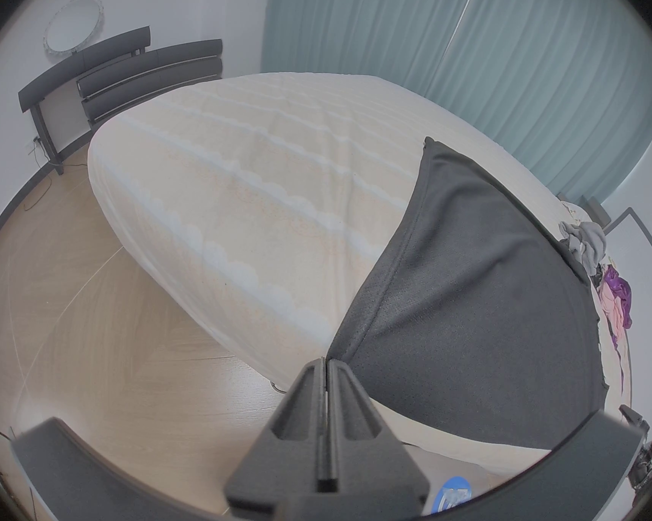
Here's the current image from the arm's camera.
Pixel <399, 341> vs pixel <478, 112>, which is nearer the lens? pixel <399, 341>
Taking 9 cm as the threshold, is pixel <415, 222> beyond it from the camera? Yes
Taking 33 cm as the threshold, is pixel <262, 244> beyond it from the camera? No
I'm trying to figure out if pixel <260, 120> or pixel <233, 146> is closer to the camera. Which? pixel <233, 146>
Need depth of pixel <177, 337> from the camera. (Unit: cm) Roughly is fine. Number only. 43
